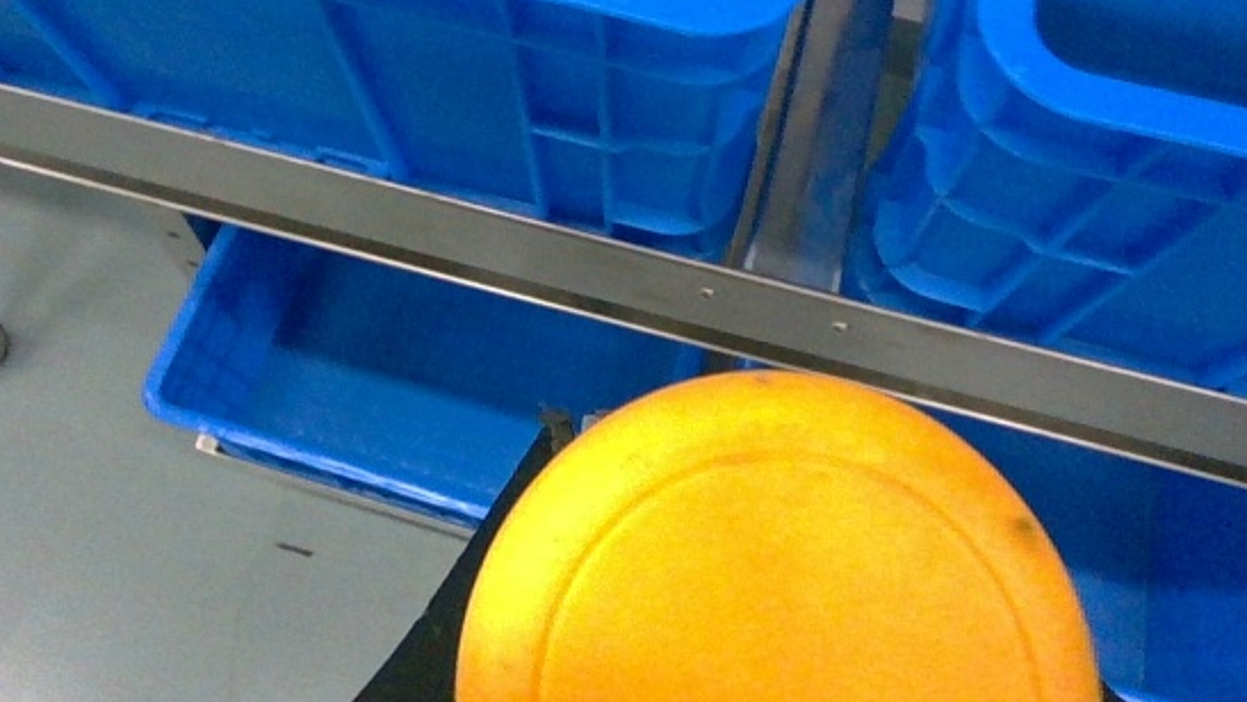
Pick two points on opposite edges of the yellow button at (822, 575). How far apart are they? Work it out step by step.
Actual span ≈ 4.1 cm
Edge pixels: (479, 575), (1065, 575)
Apparent span = 1065 − 479 = 586 px
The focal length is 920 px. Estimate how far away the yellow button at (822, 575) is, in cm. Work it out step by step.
Depth = focal length × actual span / apparent span = 920 × 4.1 / 586 = 6.4 cm
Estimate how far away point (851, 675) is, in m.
0.063
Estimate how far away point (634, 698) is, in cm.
6.2
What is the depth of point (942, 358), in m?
0.362
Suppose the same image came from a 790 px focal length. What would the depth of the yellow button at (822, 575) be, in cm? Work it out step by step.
Depth = focal length × actual span / apparent span = 790 × 4.1 / 586 = 5.5 cm
